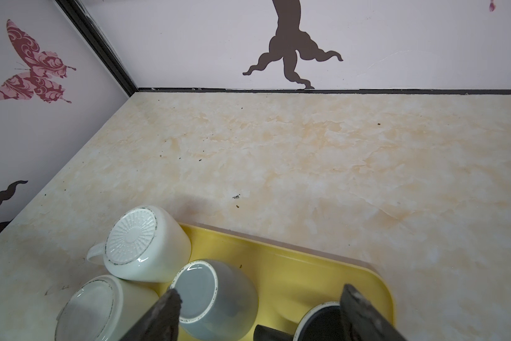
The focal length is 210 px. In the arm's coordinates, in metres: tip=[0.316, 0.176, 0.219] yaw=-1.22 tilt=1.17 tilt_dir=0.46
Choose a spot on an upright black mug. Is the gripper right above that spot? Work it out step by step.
Upright black mug: pixel (318, 340)
Going straight down, the gripper lands at: (290, 331)
Offset right in the picture ≈ 0.022 m
Offset up in the picture ≈ -0.006 m
Picture right, in the arm's axes = (cos(yaw), sin(yaw)) = (cos(-1.22), sin(-1.22)) = (0.344, -0.939)
Picture up, in the arm's axes = (-sin(yaw), cos(yaw)) = (0.939, 0.344)
Move = offset right * picture right + offset up * picture up = 0.022 * (0.344, -0.939) + (-0.006) * (0.939, 0.344) = (0.002, -0.023) m
Goal = tip + move = (0.316, 0.176) + (0.002, -0.023) = (0.318, 0.153) m
Distance to move = sqrt(0.002^2 + (-0.023)^2) = 0.023 m
Lined up (within 0.02 m)? 0.023 >= 0.02, so no
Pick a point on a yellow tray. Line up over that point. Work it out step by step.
Yellow tray: pixel (291, 259)
Going straight down, the gripper lands at: (290, 331)
Offset right in the picture ≈ -0.002 m
Offset up in the picture ≈ 0.089 m
Picture right, in the arm's axes = (cos(yaw), sin(yaw)) = (cos(-1.22), sin(-1.22)) = (0.344, -0.939)
Picture up, in the arm's axes = (-sin(yaw), cos(yaw)) = (0.939, 0.344)
Move = offset right * picture right + offset up * picture up = -0.002 * (0.344, -0.939) + 0.089 * (0.939, 0.344) = (0.083, 0.032) m
Goal = tip + move = (0.316, 0.176) + (0.083, 0.032) = (0.399, 0.208) m
Distance to move = sqrt(0.083^2 + 0.032^2) = 0.089 m
Lined up already (within 0.02 m)? 0.089 >= 0.02, so no
